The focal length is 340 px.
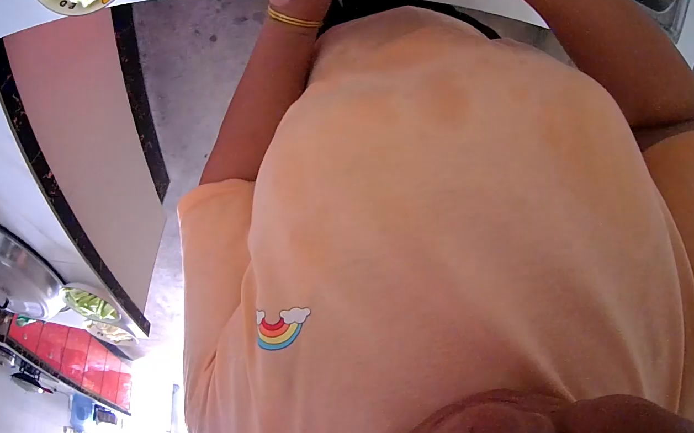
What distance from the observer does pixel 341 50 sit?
302mm

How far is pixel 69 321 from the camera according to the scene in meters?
0.839

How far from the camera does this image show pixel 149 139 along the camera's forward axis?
4.108 ft

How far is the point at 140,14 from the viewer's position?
88.6cm

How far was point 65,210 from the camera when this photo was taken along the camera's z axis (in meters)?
0.601

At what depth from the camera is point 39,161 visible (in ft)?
1.564

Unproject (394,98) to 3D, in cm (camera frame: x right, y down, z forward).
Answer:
(2.8, -6.7, 18.5)

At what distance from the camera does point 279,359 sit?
0.169m

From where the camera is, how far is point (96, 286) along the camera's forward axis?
0.739m

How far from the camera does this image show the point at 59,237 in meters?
0.595
